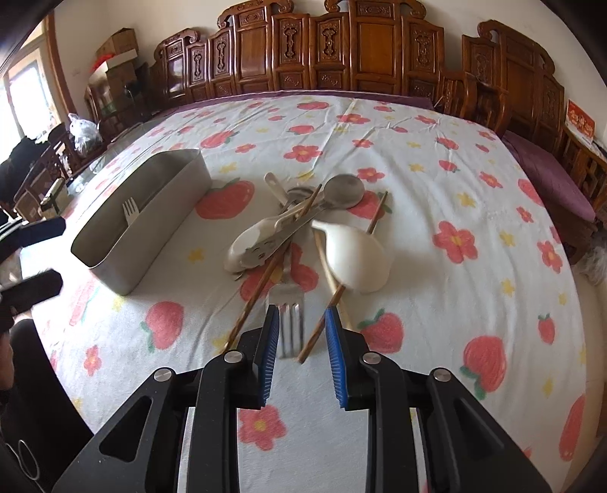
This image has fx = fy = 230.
Question: Pixel (393, 186) is how far from the camera? Answer in cm.
Answer: 25.9 centimetres.

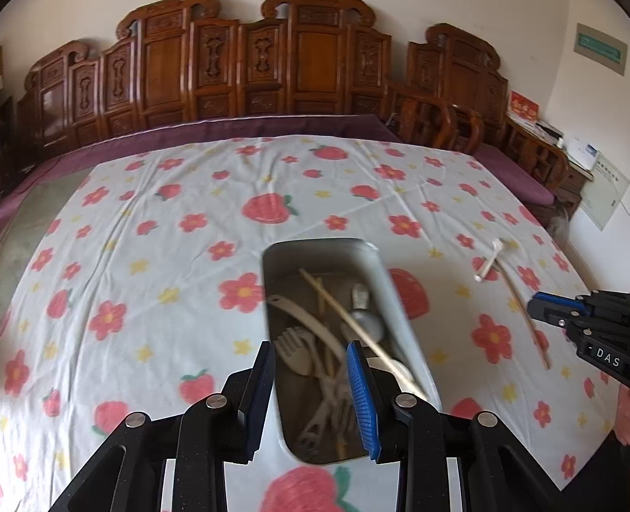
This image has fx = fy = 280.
Question: Pixel (357, 331) is how far from the camera? Answer in cm.
Answer: 24.3 centimetres.

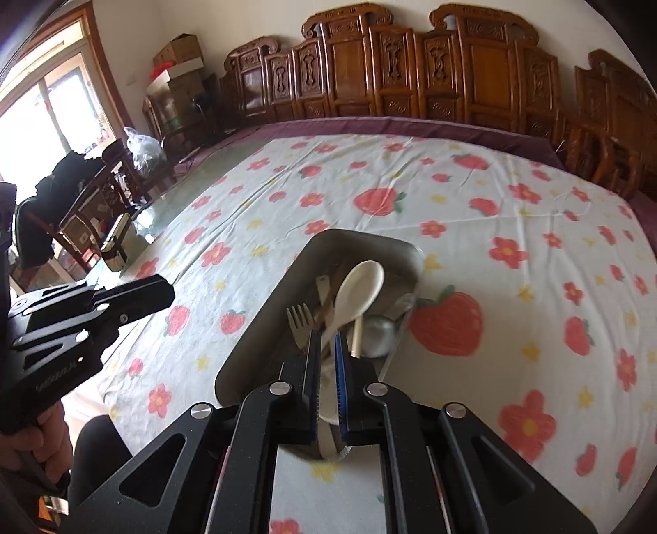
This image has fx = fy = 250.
Question: Pixel (371, 440) is how far from the camera? Answer in cm.
Answer: 6.7 centimetres.

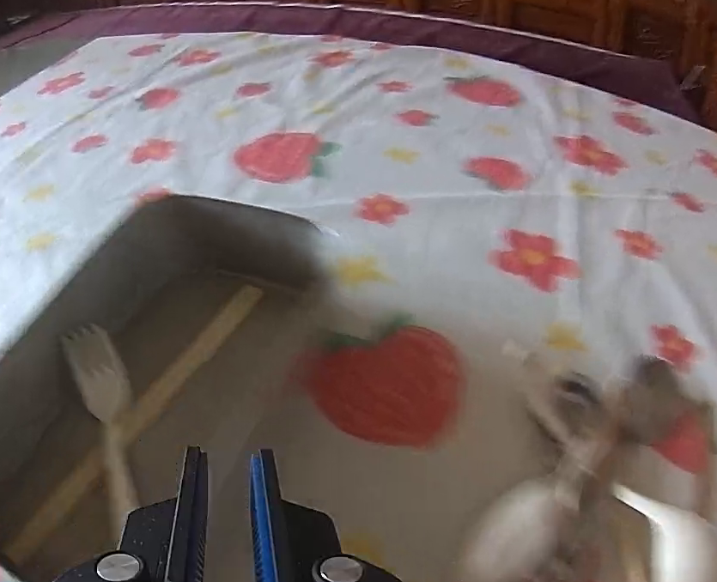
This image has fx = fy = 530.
Question: Pixel (21, 328) is how far from the camera? Answer in cm.
Answer: 20.5 centimetres.

